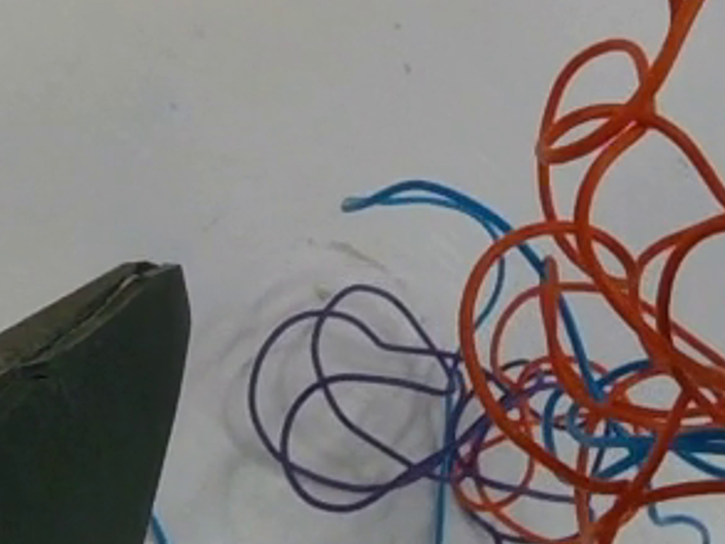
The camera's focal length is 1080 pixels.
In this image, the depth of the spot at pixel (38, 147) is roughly 300 millimetres.
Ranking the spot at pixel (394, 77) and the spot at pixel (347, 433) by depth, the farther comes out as the spot at pixel (394, 77).
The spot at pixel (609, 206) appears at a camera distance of 347 millimetres.
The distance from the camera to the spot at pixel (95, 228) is 296 millimetres.
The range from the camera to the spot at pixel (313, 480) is 287 millimetres.
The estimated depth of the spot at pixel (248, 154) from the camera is 317 millimetres.
